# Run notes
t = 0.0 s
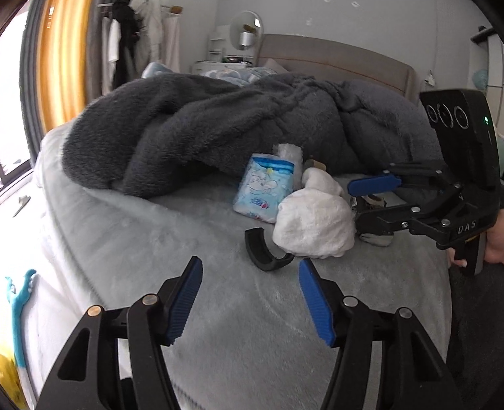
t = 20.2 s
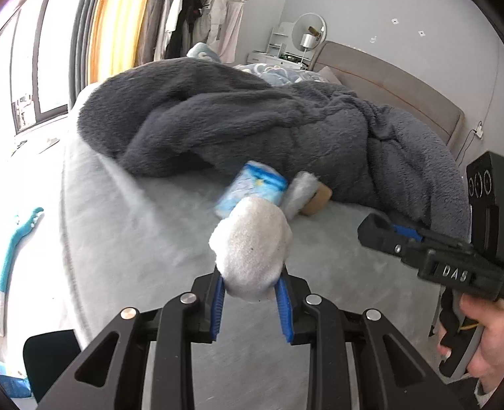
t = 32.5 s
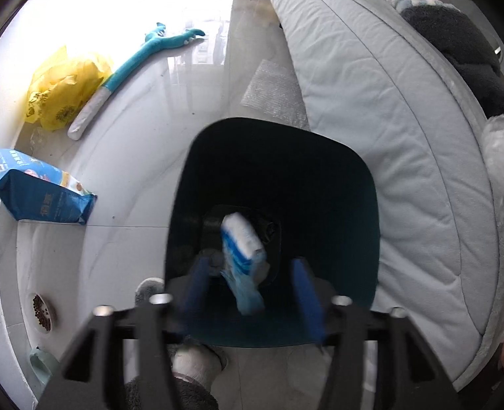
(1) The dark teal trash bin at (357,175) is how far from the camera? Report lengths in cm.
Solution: 23.0 centimeters
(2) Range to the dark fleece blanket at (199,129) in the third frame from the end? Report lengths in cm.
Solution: 20.1 centimeters
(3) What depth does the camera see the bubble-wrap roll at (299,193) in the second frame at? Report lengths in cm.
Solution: 24.0 centimeters
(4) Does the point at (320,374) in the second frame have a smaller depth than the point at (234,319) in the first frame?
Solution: Yes
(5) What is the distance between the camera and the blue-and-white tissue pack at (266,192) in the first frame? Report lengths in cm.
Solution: 22.5 centimeters
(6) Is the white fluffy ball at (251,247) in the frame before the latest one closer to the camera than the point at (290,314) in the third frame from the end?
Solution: Yes
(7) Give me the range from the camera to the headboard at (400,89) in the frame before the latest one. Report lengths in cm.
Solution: 117.8 centimeters
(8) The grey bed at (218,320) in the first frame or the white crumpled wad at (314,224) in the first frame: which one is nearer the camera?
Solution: The grey bed
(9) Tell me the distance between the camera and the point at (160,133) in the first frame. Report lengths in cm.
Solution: 19.3 centimeters
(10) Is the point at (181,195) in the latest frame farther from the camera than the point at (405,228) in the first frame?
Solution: Yes
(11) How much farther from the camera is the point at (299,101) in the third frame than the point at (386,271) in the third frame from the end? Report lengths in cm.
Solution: 42.1 centimeters
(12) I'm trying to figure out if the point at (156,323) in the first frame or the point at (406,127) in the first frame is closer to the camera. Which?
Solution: The point at (156,323) in the first frame
